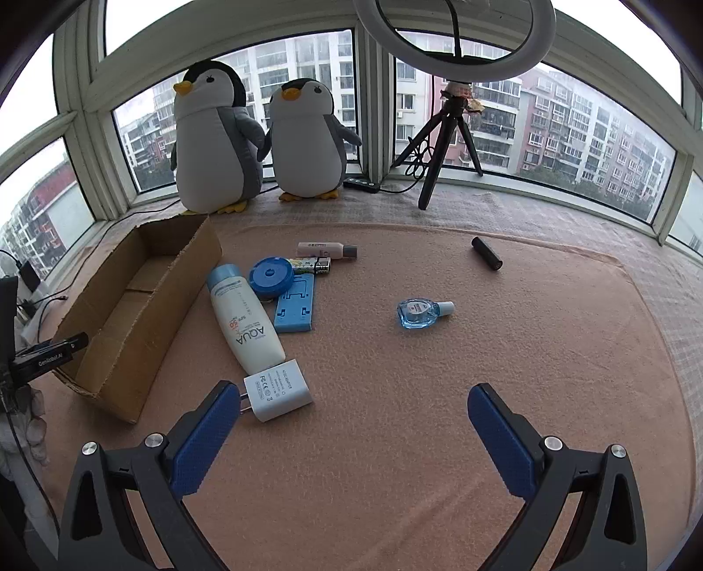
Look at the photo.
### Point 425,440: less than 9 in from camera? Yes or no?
Yes.

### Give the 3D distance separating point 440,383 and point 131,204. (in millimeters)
Approximately 849 mm.

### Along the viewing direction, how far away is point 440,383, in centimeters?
Approximately 21.4 cm.

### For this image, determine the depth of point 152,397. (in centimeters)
Approximately 20.5 cm.

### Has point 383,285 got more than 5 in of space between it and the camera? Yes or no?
Yes.

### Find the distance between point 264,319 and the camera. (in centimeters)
Approximately 24.3 cm.

